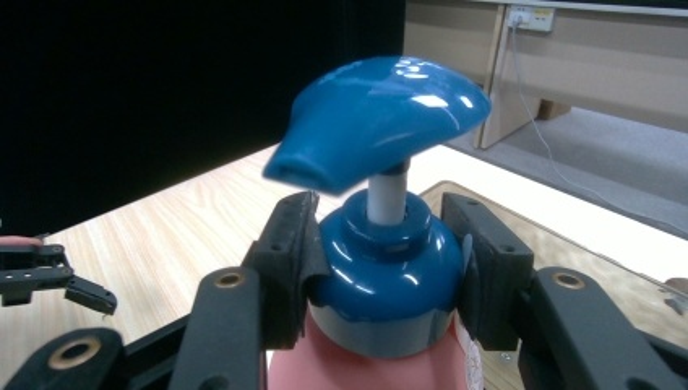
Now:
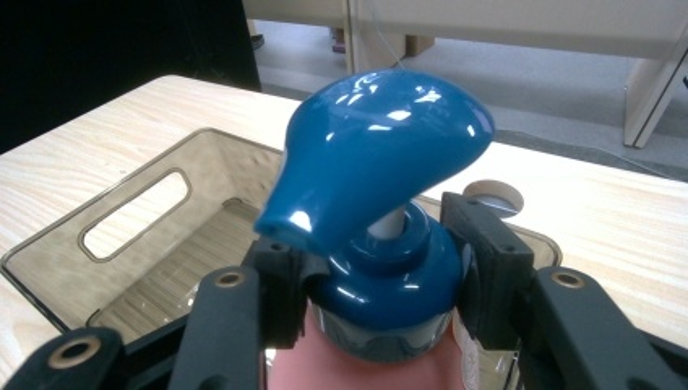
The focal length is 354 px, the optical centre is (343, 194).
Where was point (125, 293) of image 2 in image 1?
hidden
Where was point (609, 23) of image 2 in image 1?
out of view
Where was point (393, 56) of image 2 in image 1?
[529, 117]
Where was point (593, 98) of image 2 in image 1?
out of view
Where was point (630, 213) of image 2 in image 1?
out of view
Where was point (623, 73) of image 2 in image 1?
out of view
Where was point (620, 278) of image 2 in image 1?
out of view
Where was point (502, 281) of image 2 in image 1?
on the gripper
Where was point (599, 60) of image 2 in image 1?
out of view
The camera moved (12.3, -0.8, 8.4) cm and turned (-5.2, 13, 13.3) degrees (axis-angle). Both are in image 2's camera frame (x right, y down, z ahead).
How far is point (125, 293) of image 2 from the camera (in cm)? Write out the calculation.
In image 1: hidden, so can't triangulate
Estimated depth ≈ 26.1 cm
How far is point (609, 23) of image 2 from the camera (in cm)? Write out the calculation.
In image 1: out of view, so can't triangulate
Estimated depth ≈ 113.9 cm
